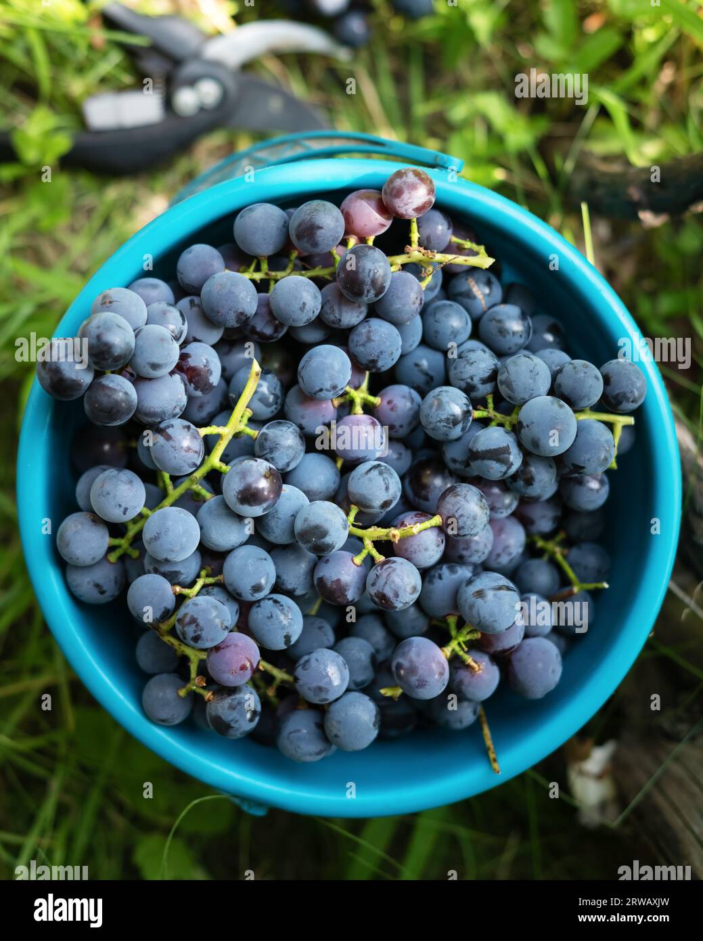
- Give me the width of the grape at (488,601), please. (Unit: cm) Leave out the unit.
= 2
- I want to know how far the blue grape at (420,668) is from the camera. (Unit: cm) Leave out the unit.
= 39
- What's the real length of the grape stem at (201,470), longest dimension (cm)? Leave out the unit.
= 8
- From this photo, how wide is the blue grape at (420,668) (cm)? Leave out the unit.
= 2
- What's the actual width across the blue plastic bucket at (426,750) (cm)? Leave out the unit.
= 23
